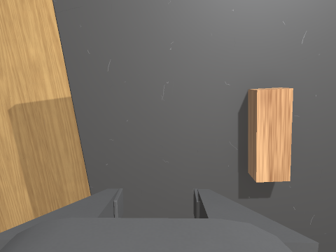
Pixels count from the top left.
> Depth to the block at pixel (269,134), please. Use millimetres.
371 mm
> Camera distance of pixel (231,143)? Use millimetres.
417 mm
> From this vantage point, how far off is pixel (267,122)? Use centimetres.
36.8 cm
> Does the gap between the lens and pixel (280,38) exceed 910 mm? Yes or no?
no
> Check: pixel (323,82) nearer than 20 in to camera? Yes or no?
yes
